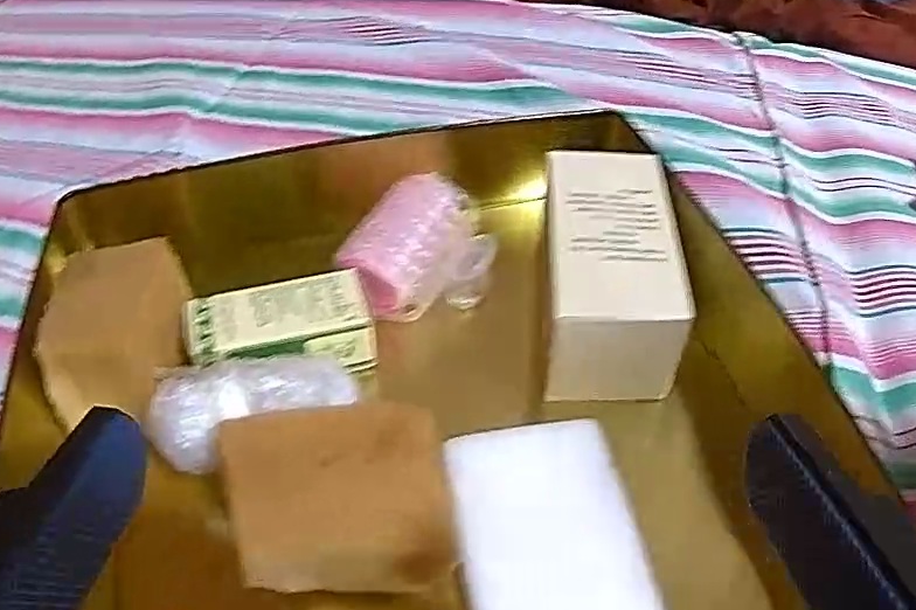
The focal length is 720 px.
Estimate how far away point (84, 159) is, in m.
0.395
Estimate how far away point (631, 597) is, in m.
0.185
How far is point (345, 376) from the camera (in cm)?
24.7
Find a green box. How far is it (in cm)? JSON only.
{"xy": [280, 319], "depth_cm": 26.8}
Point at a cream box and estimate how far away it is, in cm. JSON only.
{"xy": [612, 278], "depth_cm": 25.2}
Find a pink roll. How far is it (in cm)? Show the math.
Position in the image: (401, 243)
Opposite edges: (381, 198), (453, 306)
Size in pixels = √((453 - 381)² + (306 - 198)²) = 130 px
Real size ≈ 5.7 cm
Distance = focal length · real size / size in pixels = 720 · 5.7 / 130 = 31.6 cm
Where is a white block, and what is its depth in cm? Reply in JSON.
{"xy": [559, 566], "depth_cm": 19.4}
